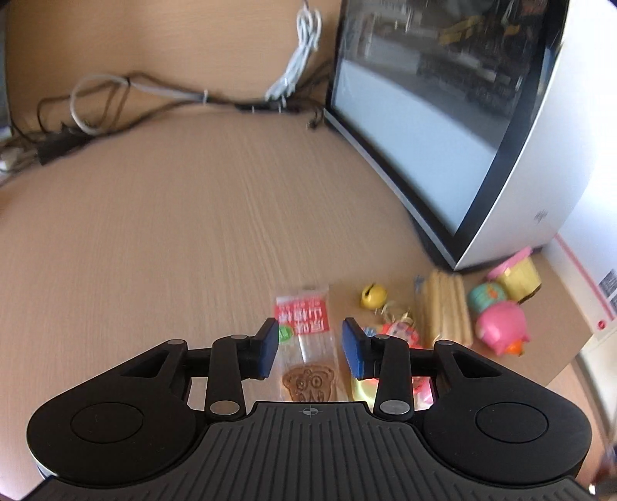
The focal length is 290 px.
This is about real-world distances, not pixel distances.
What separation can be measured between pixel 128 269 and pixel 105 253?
0.037 metres

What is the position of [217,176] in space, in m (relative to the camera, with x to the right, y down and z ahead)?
(-0.106, -0.091, 0.301)

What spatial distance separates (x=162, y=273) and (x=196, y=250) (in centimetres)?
3.6

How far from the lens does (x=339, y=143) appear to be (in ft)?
1.301

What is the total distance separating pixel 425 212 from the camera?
26.5 cm

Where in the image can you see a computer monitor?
(436, 108)

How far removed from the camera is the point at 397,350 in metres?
0.090

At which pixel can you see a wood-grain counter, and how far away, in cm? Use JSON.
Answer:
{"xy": [162, 239], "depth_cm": 22.8}

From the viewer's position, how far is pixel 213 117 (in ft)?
1.388

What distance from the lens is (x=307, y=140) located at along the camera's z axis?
391 millimetres

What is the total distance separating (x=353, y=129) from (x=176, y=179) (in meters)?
0.252

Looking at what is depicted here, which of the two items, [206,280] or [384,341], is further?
[206,280]

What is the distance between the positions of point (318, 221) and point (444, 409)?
0.738 feet

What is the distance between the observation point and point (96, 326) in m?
0.162

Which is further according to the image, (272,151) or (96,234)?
(272,151)

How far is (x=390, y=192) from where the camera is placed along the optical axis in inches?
12.71

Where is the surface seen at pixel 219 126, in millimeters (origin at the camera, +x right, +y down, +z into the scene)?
(-143, -202, 397)

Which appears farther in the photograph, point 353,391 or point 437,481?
point 353,391

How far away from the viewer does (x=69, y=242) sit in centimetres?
20.9
